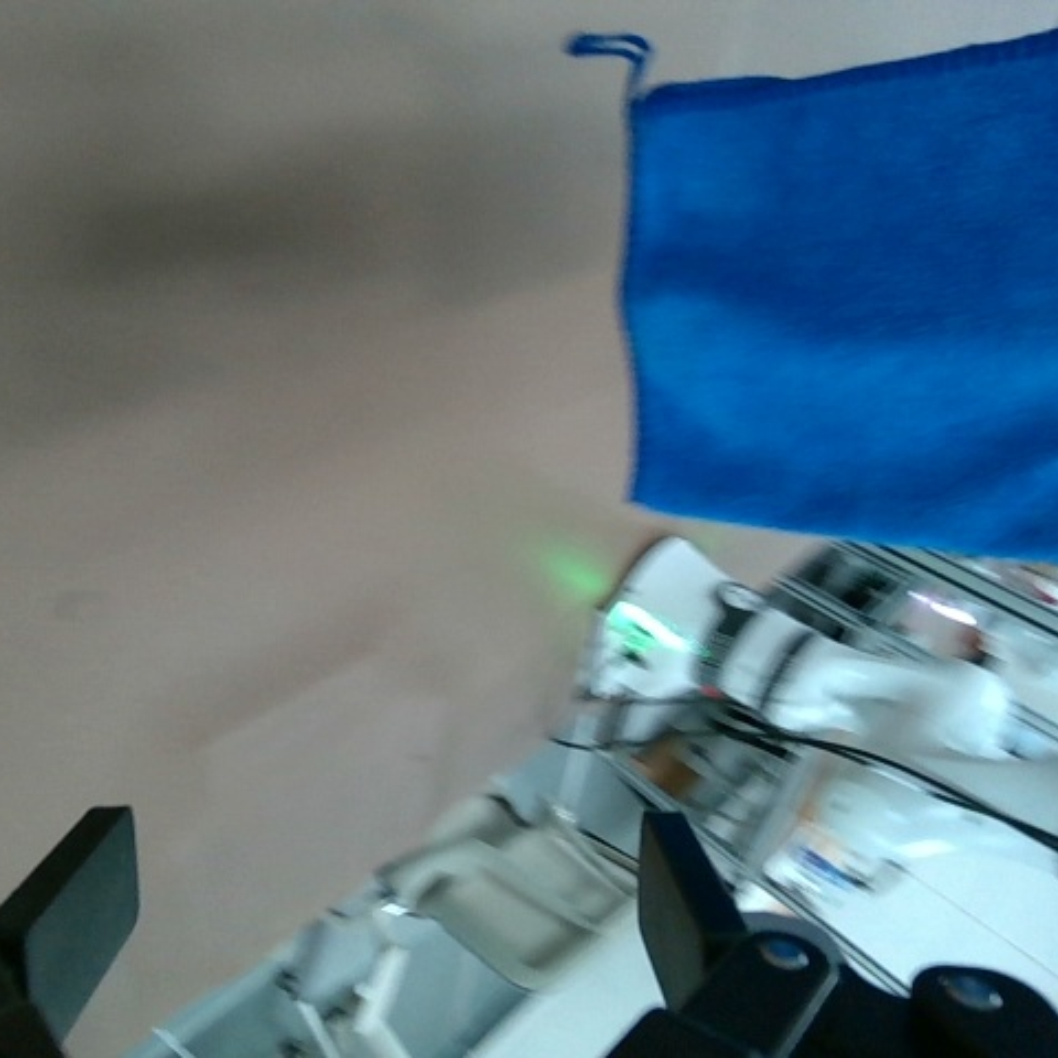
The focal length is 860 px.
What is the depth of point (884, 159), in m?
0.30
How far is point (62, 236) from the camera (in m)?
0.39
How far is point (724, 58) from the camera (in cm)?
66.0
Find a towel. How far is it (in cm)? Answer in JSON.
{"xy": [884, 307], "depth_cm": 31.4}
